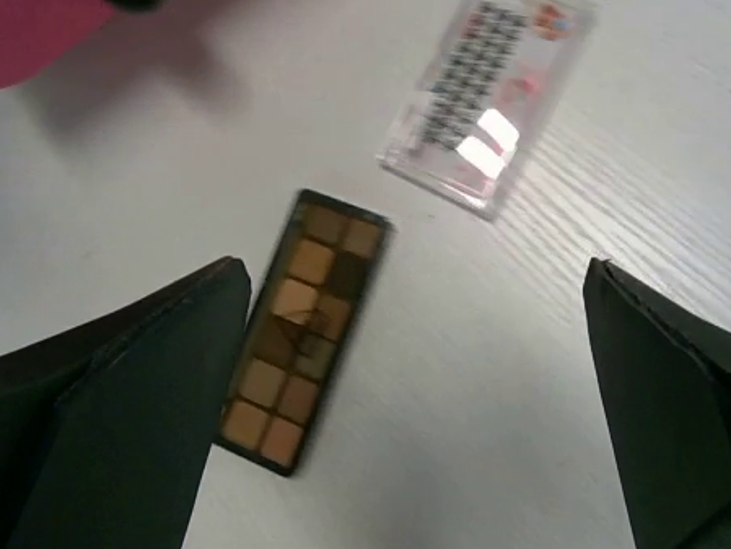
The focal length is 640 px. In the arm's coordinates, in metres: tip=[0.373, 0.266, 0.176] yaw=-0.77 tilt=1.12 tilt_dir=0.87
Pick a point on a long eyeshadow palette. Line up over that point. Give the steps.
Long eyeshadow palette: pixel (331, 248)
Where the gripper would land: (479, 316)
Error right in the image ~ -0.073 m
Error up in the image ~ 0.034 m
Image right, in the arm's axes = (cos(yaw), sin(yaw)) = (cos(-0.77), sin(-0.77)) = (0.718, -0.696)
Image up, in the arm's axes = (-sin(yaw), cos(yaw)) = (0.696, 0.718)
Move = error right * image right + error up * image up = -0.073 * (0.718, -0.696) + 0.034 * (0.696, 0.718) = (-0.029, 0.075) m
Goal = tip + move = (0.373, 0.266) + (-0.029, 0.075) = (0.344, 0.341) m
Length of the move = sqrt((-0.029)**2 + 0.075**2) = 0.080 m
Already lined up (within 0.02 m)? 0.080 >= 0.02, so no
